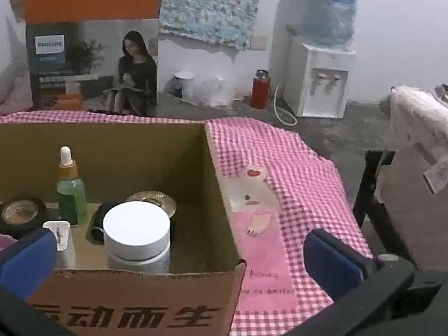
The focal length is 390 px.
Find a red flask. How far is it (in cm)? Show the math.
Pixel: (259, 89)
Edge pixels: (258, 108), (264, 69)
Size in pixels = sqrt((264 - 258)**2 + (108 - 69)**2) = 39 px
Actual size ~ 19.8 cm
Distance from the camera = focal length * actual size / size in pixels = 390 * 19.8 / 39 = 198.0 cm
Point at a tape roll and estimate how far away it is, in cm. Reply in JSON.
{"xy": [20, 214], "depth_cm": 43.9}
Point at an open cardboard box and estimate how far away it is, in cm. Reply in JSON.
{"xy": [142, 312], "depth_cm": 26.8}
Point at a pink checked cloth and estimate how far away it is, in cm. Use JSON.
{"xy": [282, 157], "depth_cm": 58.3}
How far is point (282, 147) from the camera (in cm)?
61.0
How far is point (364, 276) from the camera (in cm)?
8.7
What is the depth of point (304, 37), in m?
1.78
